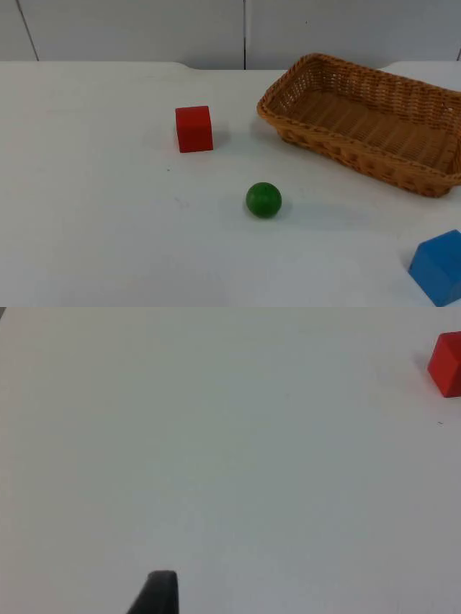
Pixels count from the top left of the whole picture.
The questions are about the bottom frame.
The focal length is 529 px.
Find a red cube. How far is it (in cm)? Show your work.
Location: (449, 365)
Opposite edges: (445, 333), (445, 397)
Span in pixels = 397 - 333 = 64 px
True span ≈ 6.5 cm
Depth = focal length × true span / span in pixels = 529 × 6.5 / 64 = 53.7 cm
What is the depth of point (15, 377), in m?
0.602
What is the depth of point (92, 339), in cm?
64.4
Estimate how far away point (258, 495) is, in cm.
47.8
